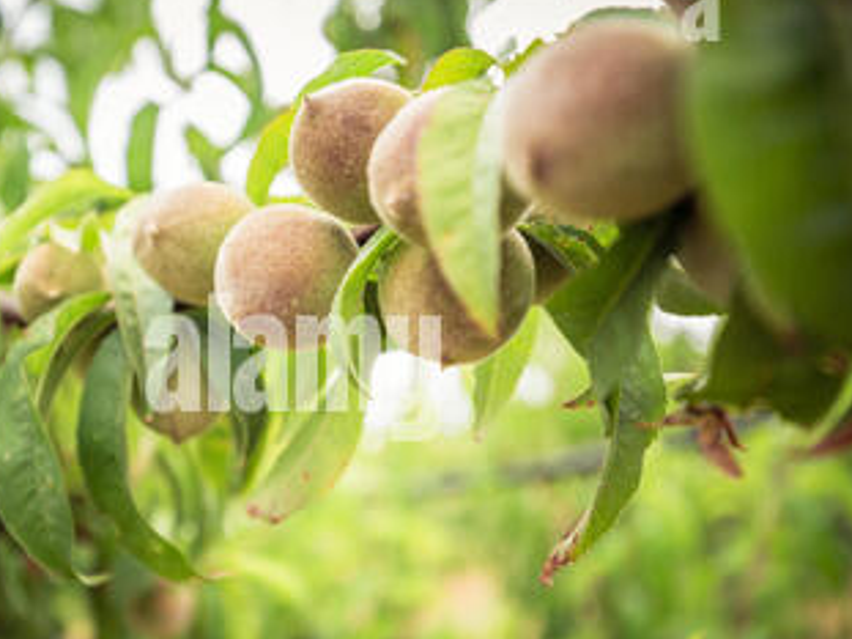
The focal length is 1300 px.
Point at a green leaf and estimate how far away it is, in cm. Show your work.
Pixel: (617, 368)
Opposite edges: (582, 555), (631, 226)
Apparent span = √((631 - 582)² + (555 - 226)²) = 333 px
True span ≈ 8.0 cm
Distance from the camera = focal length × true span / apparent span = 1300 × 8.0 / 333 = 31.2 cm
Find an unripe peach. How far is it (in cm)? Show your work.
Pixel: (601, 122)
Opposite edges: (560, 215), (645, 20)
Apparent span = √((645 - 560)² + (215 - 20)²) = 213 px
True span ≈ 4.4 cm
Distance from the camera = focal length × true span / apparent span = 1300 × 4.4 / 213 = 26.9 cm
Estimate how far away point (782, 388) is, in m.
0.290
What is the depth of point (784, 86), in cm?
23.2
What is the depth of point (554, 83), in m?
0.273
